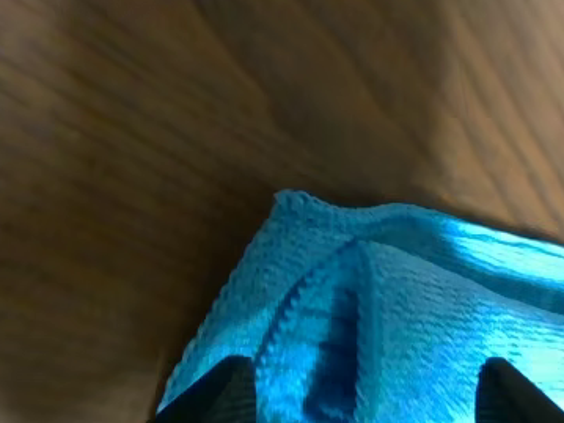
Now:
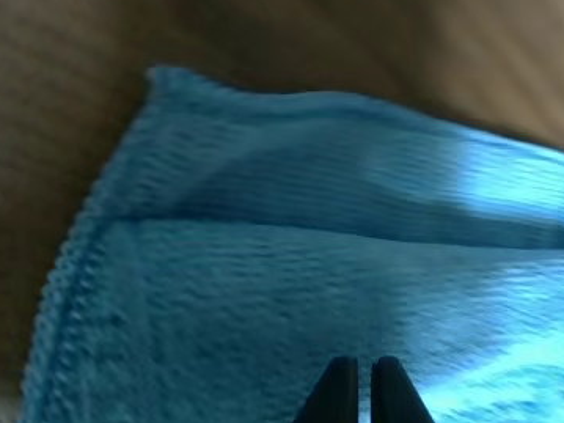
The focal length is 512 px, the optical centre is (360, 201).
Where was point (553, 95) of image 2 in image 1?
[556, 185]
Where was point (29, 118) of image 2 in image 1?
[141, 201]
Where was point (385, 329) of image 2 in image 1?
hidden
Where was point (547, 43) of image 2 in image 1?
[557, 140]
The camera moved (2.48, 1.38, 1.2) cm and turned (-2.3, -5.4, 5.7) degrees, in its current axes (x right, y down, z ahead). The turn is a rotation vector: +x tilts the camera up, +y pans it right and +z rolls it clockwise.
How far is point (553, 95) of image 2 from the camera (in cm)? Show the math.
Same point in image 1: (556, 185)
Lens distortion: small
Without the rotation = (556, 185) rotated by (2.3, 5.4, -5.7) degrees = (610, 141)
Disparity in x = 610 - 553 = 57 px
Pixels from centre = 610 - 360 = 250 px
Depth = (focal length * move right - pixels from centre * move ahead) / disparity = (512 * 2.48 - 250 * 1.2) / 57 = (1269.76 - 300) / 57 = 969.76 / 57 = 17.0 cm
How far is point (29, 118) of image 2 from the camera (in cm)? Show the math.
Same point in image 1: (141, 201)
Lens distortion: small
Without the rotation = (141, 201) rotated by (2.3, 5.4, -5.7) degrees = (196, 199)
Disparity in x = 196 - 29 = 167 px
Pixels from centre = 196 - 360 = -164 px
Depth = (focal length * move right - pixels from centre * move ahead) / disparity = (512 * 2.48 - (-164) * 1.2) / 167 = (1269.76 - (-196.8)) / 167 = 1466.56 / 167 = 8.8 cm
